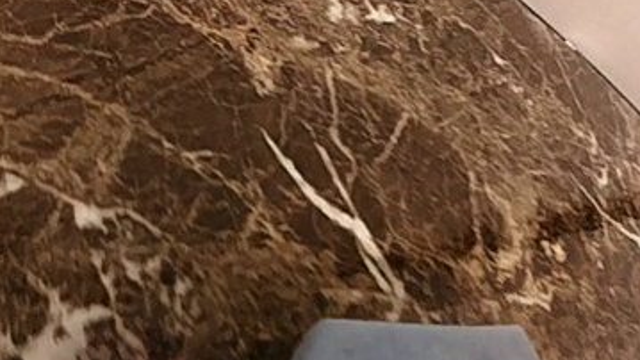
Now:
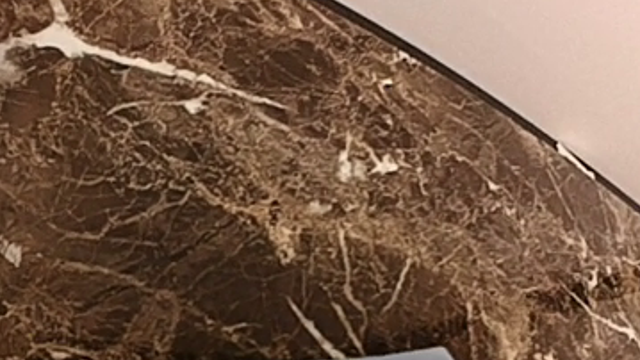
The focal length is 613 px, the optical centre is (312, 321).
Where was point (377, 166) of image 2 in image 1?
[371, 14]
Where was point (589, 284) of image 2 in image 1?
[598, 181]
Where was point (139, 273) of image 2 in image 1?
[86, 84]
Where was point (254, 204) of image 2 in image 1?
[228, 27]
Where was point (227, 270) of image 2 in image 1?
[192, 91]
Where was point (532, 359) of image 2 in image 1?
[539, 246]
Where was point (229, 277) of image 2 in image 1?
[194, 99]
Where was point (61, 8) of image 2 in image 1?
out of view
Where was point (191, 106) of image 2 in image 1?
out of view
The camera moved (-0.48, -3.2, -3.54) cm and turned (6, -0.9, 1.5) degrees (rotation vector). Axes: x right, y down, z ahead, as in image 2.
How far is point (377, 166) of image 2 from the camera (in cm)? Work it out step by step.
Match in image 1: (371, 14)
Lens distortion: too large to triangulate
Estimated depth ≈ 28.6 cm
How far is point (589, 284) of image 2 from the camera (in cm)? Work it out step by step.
Match in image 1: (598, 181)
Lens distortion: too large to triangulate
Estimated depth ≈ 41.3 cm
